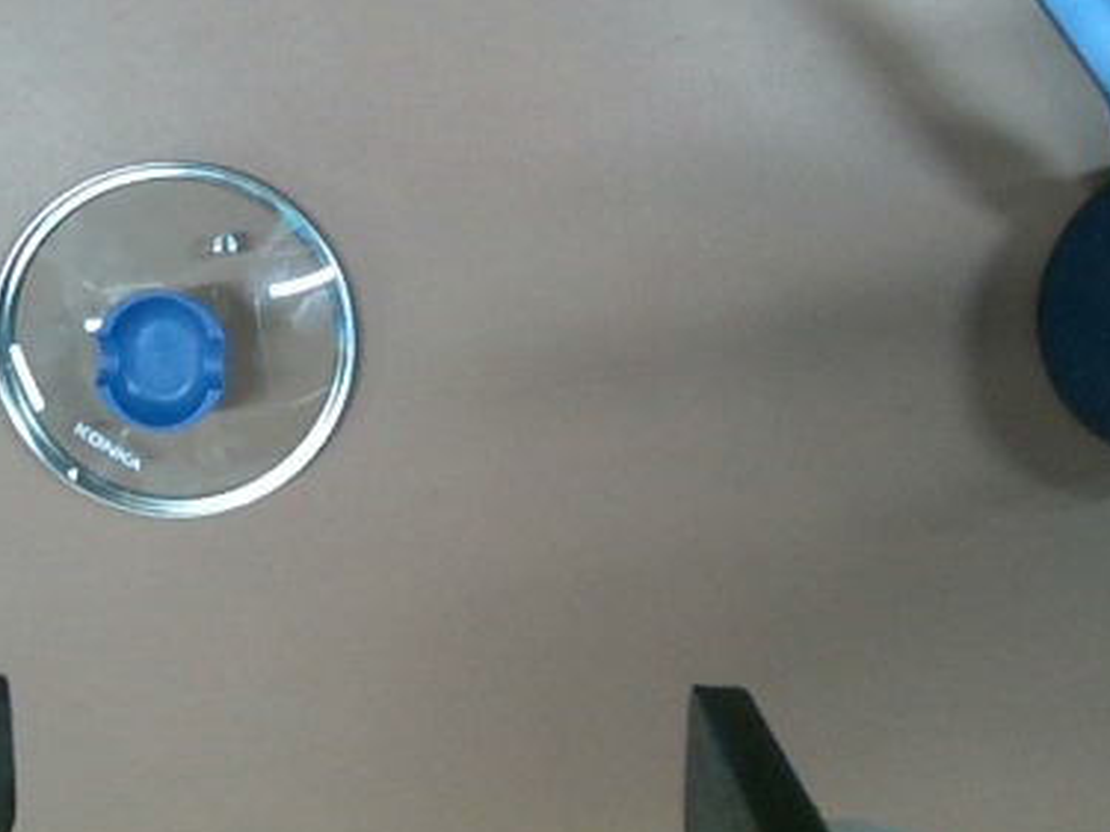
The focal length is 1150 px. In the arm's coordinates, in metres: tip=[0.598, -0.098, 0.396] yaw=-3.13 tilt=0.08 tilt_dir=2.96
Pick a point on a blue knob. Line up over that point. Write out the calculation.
Blue knob: pixel (161, 341)
Going straight down, the gripper lands at: (341, 363)
Gap right in the picture ~ -0.078 m
Gap up in the picture ~ 0.020 m
Picture right, in the arm's axes = (cos(yaw), sin(yaw)) = (cos(-3.13), sin(-3.13)) = (-1.000, -0.012)
Picture up, in the arm's axes = (-sin(yaw), cos(yaw)) = (0.012, -1.000)
Move = gap right * picture right + gap up * picture up = -0.078 * (-1.000, -0.012) + 0.020 * (0.012, -1.000) = (0.078, -0.019) m
Target = tip + move = (0.598, -0.098) + (0.078, -0.019) = (0.676, -0.117) m
Length of the move = sqrt(0.078**2 + (-0.019)**2) = 0.080 m
Already lined up (within 0.02 m)? 0.080 >= 0.02, so no
